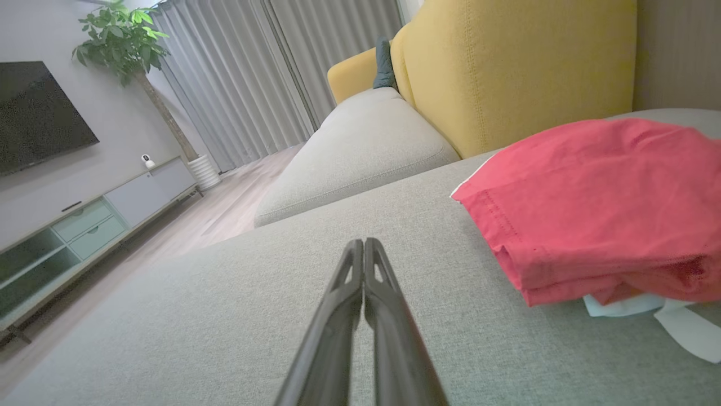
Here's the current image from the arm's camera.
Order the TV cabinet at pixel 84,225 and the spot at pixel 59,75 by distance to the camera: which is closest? I'd say the TV cabinet at pixel 84,225.
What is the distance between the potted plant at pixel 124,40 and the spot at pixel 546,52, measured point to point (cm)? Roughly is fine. 372cm or so.
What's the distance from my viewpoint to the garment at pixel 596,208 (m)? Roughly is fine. The garment at pixel 596,208 sits about 0.16m away.
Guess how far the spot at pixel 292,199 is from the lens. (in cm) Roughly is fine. I'd say 70cm.
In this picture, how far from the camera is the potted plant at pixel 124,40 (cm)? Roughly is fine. It's about 259cm away.
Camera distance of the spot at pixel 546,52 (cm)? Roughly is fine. Maybe 46cm.
